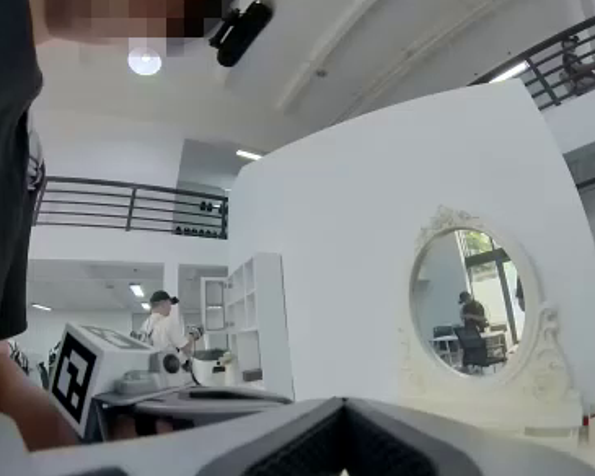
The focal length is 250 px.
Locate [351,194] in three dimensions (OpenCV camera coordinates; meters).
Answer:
(0.316, -0.267, 1.474)

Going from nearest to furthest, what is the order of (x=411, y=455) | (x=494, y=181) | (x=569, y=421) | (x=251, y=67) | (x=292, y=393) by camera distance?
(x=411, y=455) < (x=569, y=421) < (x=494, y=181) < (x=292, y=393) < (x=251, y=67)

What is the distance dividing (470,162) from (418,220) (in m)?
0.34

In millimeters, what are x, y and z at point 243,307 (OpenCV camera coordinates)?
(-510, 625, 2250)

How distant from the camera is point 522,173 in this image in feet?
2.09

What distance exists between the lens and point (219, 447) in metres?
0.06

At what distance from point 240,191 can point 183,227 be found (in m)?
1.09

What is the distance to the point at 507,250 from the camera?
2.040 ft

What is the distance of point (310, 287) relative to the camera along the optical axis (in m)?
1.71

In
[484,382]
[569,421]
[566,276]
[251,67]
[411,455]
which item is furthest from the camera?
[251,67]

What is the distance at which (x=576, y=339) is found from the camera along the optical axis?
388 mm

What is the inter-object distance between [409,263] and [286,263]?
127.0cm

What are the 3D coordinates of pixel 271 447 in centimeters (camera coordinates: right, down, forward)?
(-1.1, 6.2, 6.0)

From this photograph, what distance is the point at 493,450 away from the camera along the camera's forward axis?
4.1cm

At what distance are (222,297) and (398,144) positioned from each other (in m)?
2.67

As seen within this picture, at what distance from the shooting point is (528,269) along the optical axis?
548 millimetres

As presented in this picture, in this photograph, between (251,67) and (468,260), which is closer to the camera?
(468,260)

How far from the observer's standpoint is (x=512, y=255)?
1.983ft

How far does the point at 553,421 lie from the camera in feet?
1.06

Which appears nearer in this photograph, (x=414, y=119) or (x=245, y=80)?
(x=414, y=119)

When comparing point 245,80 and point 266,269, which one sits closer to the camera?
point 266,269

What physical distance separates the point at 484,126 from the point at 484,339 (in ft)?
2.80

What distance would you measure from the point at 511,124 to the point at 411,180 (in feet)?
1.63
